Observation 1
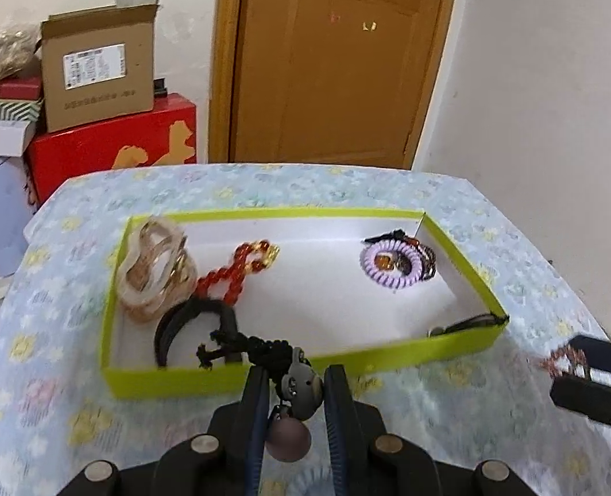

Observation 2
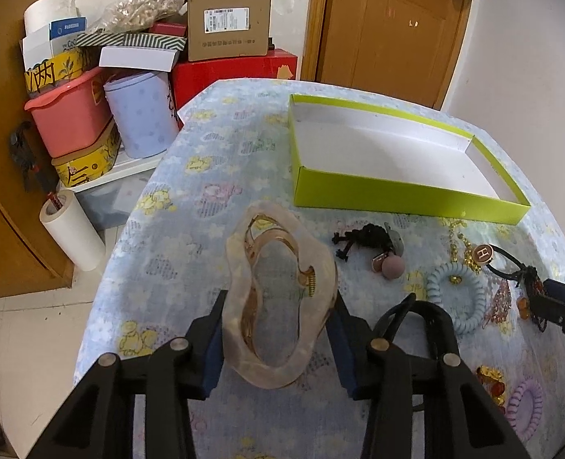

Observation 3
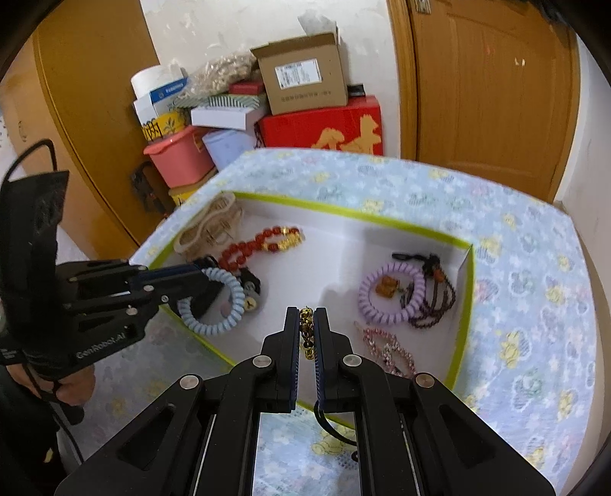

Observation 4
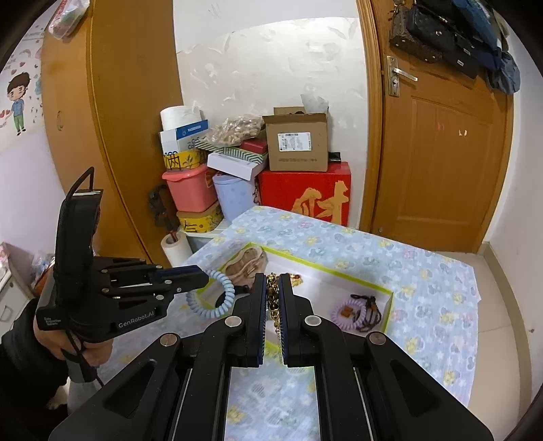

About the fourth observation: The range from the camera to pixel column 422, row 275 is 31.1 cm.
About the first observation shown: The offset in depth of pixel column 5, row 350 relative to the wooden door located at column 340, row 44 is -80.1 cm.
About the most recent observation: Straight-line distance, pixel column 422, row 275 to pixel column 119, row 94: 113.1 cm.
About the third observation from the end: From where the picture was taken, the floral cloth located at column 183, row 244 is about 15.3 cm away.
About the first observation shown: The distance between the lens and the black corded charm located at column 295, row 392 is 11.5 cm.
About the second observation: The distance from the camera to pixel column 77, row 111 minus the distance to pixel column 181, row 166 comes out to 23.4 cm.
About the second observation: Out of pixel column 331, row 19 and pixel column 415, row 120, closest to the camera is pixel column 415, row 120.
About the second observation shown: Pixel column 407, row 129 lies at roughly 28.1 cm from the camera.
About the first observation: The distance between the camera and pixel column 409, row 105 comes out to 129.7 cm.
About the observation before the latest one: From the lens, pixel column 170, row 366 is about 16.8 cm away.
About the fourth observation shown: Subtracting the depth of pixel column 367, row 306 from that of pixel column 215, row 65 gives 51.0 cm.
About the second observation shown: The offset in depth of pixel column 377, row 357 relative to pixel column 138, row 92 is -43.5 cm.
